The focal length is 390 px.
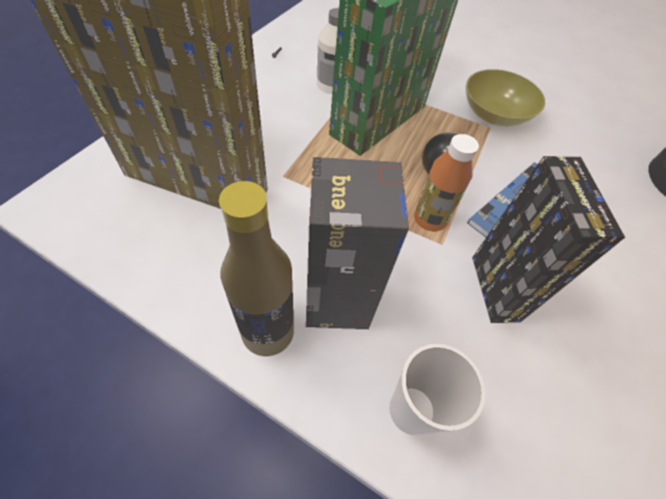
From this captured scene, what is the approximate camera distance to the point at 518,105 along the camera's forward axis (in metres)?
0.69

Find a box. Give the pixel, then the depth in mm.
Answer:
(353,239), 298 mm

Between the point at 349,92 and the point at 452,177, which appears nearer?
the point at 452,177

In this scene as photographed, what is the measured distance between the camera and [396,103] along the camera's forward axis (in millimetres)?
590

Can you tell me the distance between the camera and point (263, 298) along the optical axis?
1.024ft

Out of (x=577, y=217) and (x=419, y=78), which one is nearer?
(x=577, y=217)

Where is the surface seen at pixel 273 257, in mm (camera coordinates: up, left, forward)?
(-6, 46, 298)

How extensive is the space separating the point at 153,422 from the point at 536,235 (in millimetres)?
1078

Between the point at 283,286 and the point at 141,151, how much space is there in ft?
1.00

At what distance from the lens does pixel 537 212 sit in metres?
0.38

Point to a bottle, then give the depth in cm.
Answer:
[446,184], 46.1 cm

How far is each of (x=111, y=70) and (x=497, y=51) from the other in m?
0.73

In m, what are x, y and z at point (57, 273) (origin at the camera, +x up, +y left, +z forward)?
(-0.080, 0.898, 1.275)

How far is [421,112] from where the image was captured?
676mm

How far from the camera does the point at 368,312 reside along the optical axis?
411 millimetres

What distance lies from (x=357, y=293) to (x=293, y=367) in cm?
11.9

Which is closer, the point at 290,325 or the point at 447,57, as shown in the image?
the point at 290,325

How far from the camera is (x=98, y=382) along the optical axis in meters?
1.10

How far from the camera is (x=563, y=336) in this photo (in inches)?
18.38
